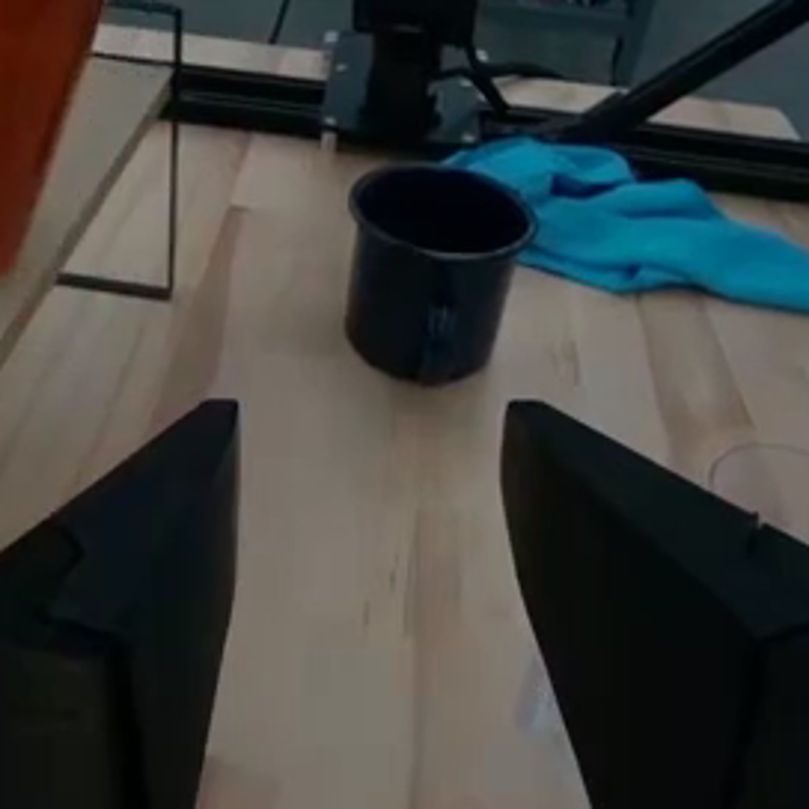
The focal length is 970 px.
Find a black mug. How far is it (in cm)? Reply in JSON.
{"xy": [444, 218], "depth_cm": 56.7}
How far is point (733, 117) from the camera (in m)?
0.896
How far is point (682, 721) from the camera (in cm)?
6.8
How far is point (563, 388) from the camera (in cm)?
55.9
